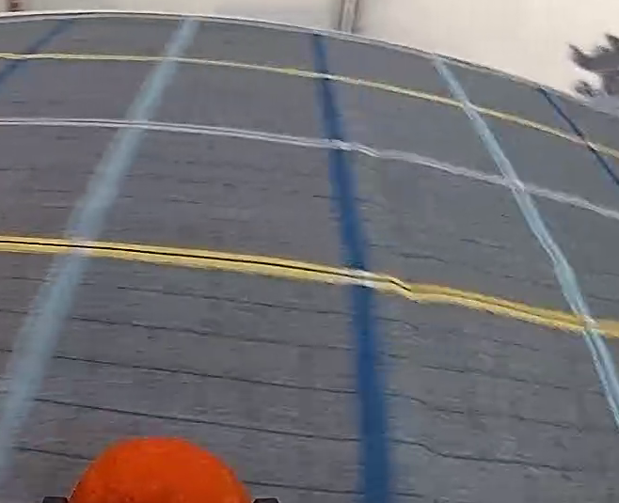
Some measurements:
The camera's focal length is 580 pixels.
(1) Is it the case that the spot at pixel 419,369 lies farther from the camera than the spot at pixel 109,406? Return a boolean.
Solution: true
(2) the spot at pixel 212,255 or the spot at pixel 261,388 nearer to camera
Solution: spot at pixel 261,388
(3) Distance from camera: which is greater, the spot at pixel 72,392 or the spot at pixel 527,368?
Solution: spot at pixel 527,368
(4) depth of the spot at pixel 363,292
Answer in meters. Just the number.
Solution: 0.209
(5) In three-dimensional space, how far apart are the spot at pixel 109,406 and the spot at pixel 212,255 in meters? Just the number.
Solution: 0.076
